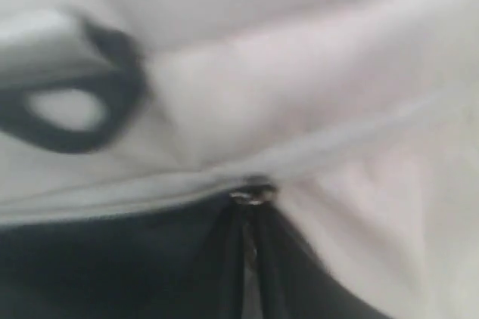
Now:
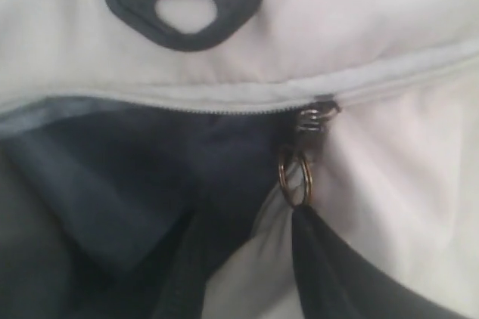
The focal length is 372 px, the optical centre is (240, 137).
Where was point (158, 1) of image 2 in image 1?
[33, 102]
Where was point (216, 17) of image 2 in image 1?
[103, 111]
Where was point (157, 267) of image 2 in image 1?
on the gripper
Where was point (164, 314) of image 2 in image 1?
on the gripper
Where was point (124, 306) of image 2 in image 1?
on the gripper
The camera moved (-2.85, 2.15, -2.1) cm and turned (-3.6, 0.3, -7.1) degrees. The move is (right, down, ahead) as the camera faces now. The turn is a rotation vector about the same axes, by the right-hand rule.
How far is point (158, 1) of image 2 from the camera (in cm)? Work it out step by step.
Same point in image 1: (33, 102)
Lens distortion: small
Corrected for the turn = (33, 102) rotated by (3.6, -0.3, 7.1) degrees = (36, 52)
Disparity in x = 36 - 158 = -122 px
Pixels from centre = 36 - 240 = -204 px
Depth = (focal length × move right - pixels from centre × move ahead) / disparity = (372 × (-2.85) - (-204) × (-2.1)) / (-122) = (-1060.2 - 428.4) / (-122) = -1488.6 / (-122) = 12.2 cm
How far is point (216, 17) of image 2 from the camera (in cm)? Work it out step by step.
Same point in image 1: (103, 111)
Lens distortion: small
Corrected for the turn = (103, 111) rotated by (3.6, -0.3, 7.1) degrees = (105, 70)
Disparity in x = 105 - 216 = -111 px
Pixels from centre = 105 - 240 = -135 px
Depth = (focal length × move right - pixels from centre × move ahead) / disparity = (372 × (-2.85) - (-135) × (-2.1)) / (-111) = (-1060.2 - 283.5) / (-111) = -1343.7 / (-111) = 12.1 cm
